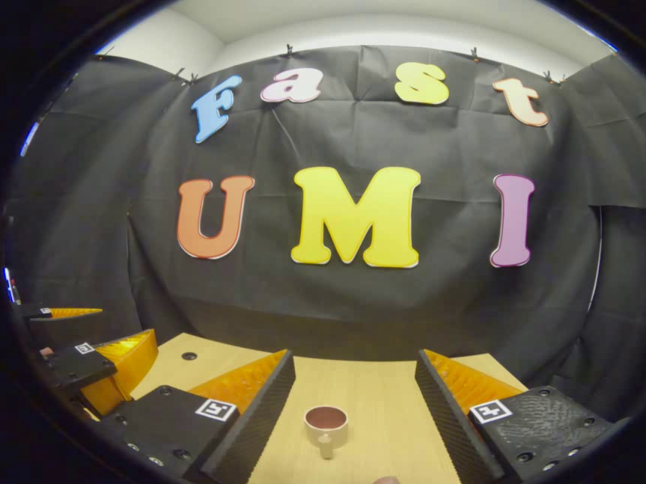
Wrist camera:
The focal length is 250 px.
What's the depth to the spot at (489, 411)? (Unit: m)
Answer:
0.048 m
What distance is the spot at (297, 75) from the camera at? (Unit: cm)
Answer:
74.9 cm
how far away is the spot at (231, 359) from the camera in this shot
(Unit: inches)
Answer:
25.9 in
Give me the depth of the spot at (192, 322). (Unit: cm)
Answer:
78.9 cm
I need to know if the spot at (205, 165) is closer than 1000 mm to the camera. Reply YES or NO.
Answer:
YES
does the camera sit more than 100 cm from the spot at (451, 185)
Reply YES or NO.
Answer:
NO
